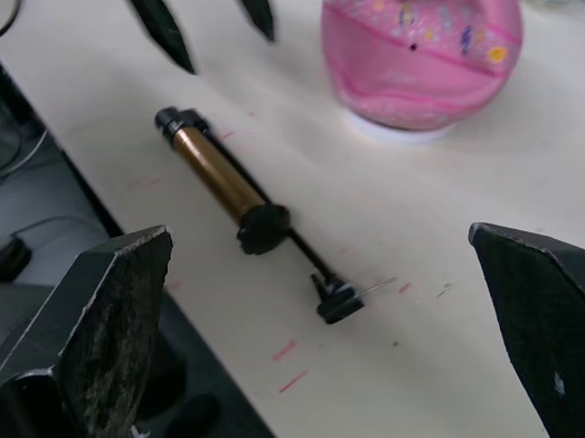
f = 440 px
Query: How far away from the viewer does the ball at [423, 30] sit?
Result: About 37.9 cm.
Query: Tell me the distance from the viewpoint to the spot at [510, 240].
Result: Maybe 8.6 cm.
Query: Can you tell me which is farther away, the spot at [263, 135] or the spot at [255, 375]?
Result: My answer is the spot at [263, 135].
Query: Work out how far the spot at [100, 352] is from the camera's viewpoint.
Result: The spot at [100, 352] sits about 6.5 cm away.
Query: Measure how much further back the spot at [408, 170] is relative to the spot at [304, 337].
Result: I'd say 9.2 cm.
